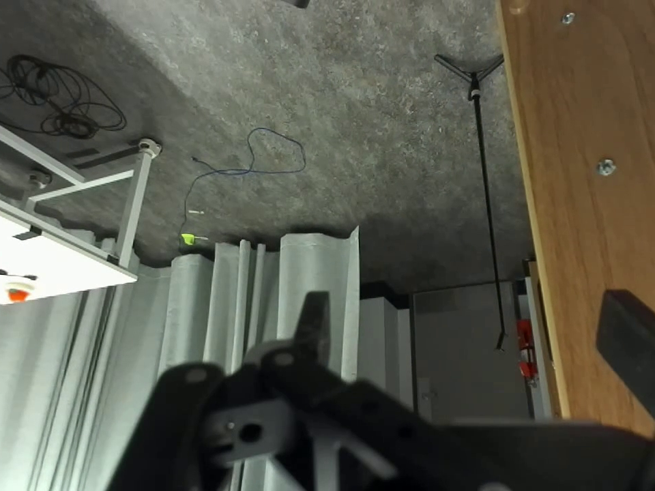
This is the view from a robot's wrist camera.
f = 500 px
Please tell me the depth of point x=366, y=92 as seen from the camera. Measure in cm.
217.0 cm
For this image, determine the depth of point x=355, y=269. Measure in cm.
298.1 cm
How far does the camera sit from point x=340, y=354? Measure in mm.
2756 mm
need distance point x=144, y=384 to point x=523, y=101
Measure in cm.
336.0 cm
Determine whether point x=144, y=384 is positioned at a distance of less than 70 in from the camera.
no
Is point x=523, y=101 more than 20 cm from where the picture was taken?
yes
